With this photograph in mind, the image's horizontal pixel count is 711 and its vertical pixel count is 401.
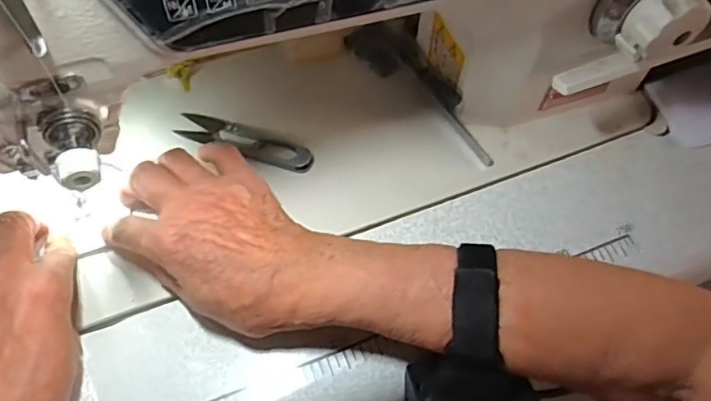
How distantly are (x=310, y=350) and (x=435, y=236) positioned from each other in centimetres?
10.7

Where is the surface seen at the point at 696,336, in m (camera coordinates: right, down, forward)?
(0.157, 0.063, 0.263)

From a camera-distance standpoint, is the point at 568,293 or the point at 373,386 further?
the point at 373,386

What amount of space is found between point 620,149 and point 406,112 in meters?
0.152

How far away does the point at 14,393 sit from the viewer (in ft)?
0.884

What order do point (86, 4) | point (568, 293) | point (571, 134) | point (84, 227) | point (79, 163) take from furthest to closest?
1. point (571, 134)
2. point (84, 227)
3. point (568, 293)
4. point (79, 163)
5. point (86, 4)

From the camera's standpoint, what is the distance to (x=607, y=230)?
0.373m

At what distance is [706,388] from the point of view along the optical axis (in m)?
0.263

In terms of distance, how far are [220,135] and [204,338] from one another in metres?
0.143

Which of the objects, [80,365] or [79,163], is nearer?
[79,163]

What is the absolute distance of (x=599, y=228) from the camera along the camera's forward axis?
37.4 cm

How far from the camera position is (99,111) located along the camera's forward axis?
0.268 m

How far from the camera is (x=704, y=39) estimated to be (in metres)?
0.366

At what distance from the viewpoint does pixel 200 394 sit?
1.045ft

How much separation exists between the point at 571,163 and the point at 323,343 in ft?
0.687

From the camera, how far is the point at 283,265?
1.004ft

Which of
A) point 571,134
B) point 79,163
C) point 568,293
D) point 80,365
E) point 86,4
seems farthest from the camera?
point 571,134

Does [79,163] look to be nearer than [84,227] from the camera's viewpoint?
Yes

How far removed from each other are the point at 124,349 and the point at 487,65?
0.903 feet

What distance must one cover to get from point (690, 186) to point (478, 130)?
0.489ft

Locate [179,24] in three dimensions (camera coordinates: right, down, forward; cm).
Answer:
(-7.1, -7.1, 23.3)

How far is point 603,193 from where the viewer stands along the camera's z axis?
387 mm

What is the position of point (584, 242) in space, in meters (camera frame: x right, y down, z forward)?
(0.148, 0.027, 0.369)
